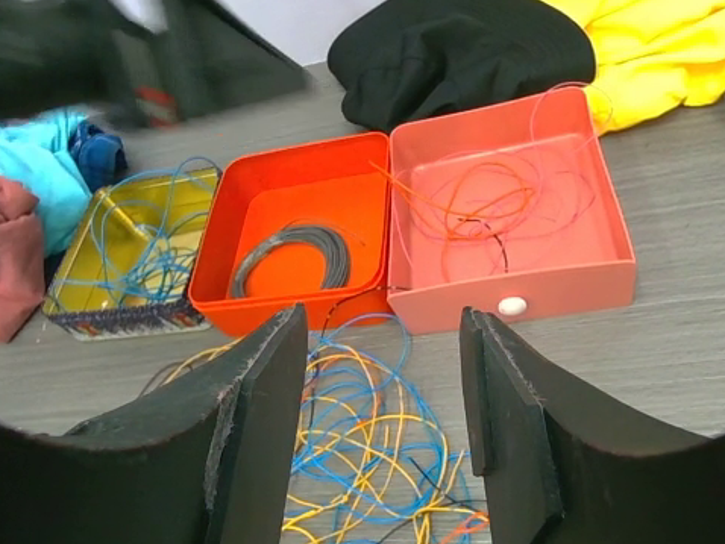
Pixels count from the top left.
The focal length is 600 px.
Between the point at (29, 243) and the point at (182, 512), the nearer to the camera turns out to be the point at (182, 512).
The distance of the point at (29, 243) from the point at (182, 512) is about 661 mm.
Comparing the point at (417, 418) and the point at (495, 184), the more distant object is the point at (495, 184).
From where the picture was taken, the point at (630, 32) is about 561 mm away.
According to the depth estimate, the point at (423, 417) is 464 mm from the camera.
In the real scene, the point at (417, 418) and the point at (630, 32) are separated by 424 mm, point to point.
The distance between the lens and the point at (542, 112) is 542 mm.
